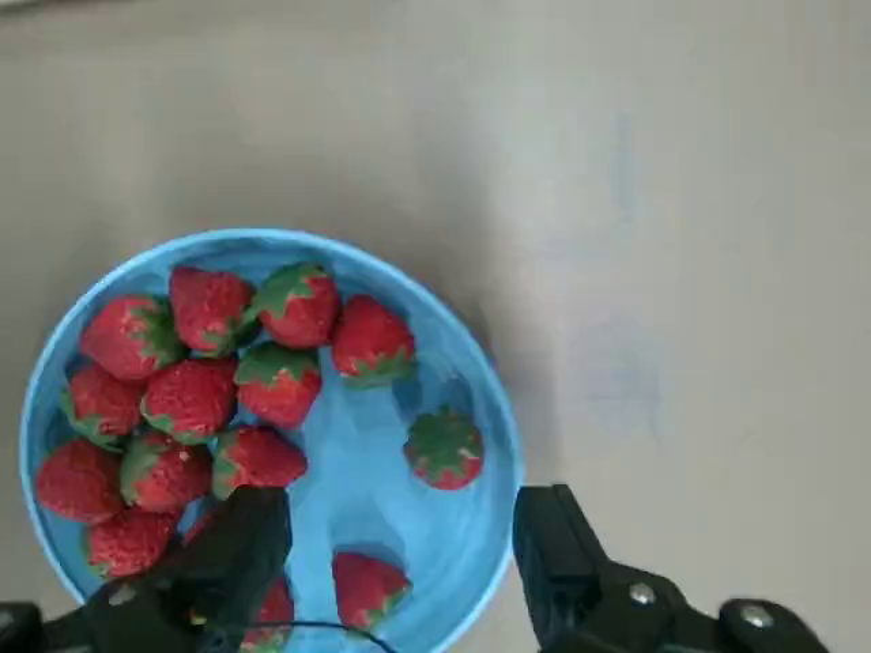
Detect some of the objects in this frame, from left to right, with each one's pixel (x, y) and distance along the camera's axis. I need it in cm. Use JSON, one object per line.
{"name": "red strawberry", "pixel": [78, 480], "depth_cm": 19.7}
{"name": "red strawberry", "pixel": [98, 406], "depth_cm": 19.3}
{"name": "red strawberry", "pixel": [132, 338], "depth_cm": 18.7}
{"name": "red strawberry", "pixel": [132, 542], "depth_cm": 20.5}
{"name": "red strawberry", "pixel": [158, 472], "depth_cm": 19.7}
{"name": "red strawberry", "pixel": [189, 400], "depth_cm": 19.3}
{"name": "red strawberry", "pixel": [208, 308], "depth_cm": 18.6}
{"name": "red strawberry", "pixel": [247, 455], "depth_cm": 19.6}
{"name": "red strawberry", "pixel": [279, 384], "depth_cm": 18.8}
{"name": "red strawberry", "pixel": [298, 305], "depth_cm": 18.1}
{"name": "blue plate", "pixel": [358, 491], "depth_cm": 22.5}
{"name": "red strawberry", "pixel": [368, 589], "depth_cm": 21.0}
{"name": "red strawberry", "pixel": [372, 347], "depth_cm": 18.7}
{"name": "red strawberry", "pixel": [444, 449], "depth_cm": 19.5}

